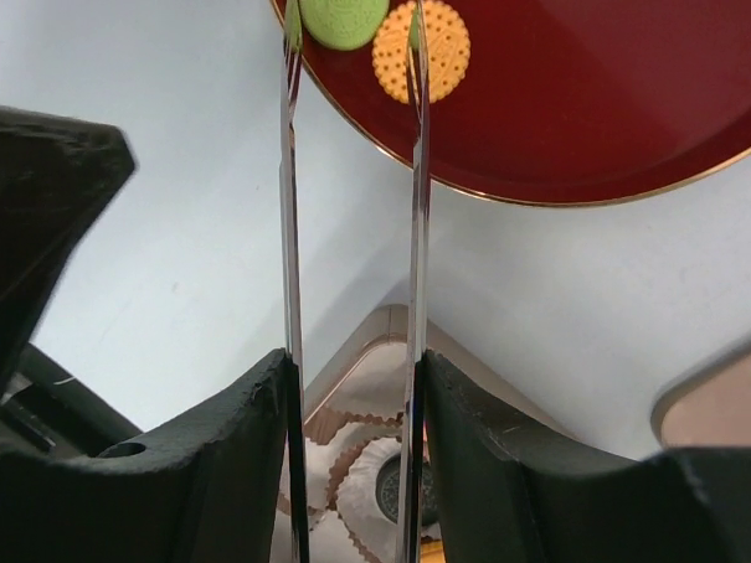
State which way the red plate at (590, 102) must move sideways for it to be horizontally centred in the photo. Left.
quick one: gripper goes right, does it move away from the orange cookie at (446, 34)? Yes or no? No.
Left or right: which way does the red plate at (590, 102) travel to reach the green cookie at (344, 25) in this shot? Left.
